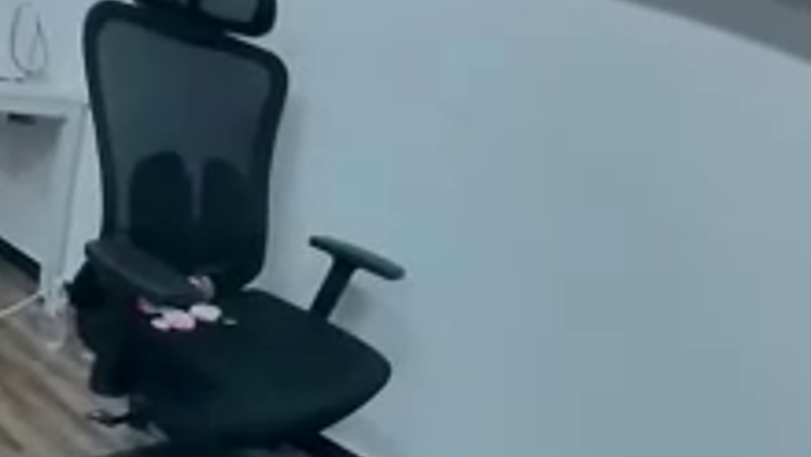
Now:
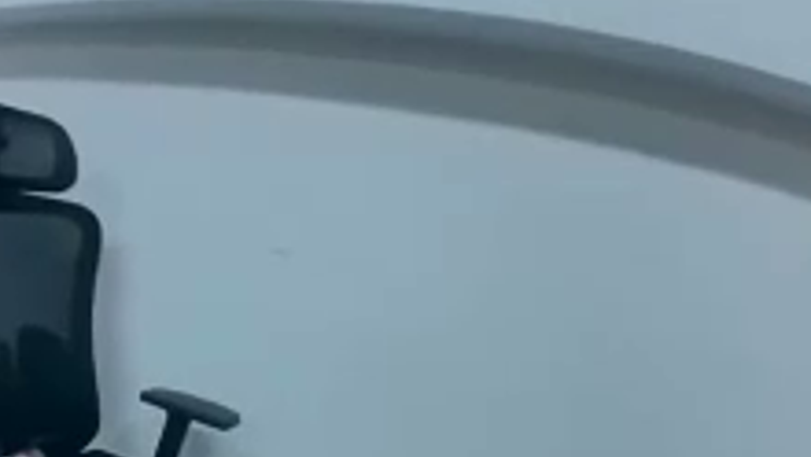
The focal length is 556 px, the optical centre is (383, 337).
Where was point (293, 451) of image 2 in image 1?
[443, 315]
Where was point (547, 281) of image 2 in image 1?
[727, 182]
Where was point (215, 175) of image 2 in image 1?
[407, 37]
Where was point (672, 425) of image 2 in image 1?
out of view
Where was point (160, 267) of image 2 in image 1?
[340, 122]
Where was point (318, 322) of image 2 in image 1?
[493, 191]
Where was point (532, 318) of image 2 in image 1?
[706, 216]
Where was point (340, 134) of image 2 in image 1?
[540, 10]
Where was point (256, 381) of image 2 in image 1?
[421, 242]
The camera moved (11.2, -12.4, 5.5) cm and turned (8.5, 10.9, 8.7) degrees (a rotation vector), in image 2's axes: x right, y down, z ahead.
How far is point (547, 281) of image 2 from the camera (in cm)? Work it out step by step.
In image 1: (727, 182)
Lens distortion: too large to triangulate
Estimated depth ≈ 107.0 cm
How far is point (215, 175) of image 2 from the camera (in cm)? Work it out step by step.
In image 1: (407, 37)
Lens distortion: too large to triangulate
Estimated depth ≈ 122.1 cm
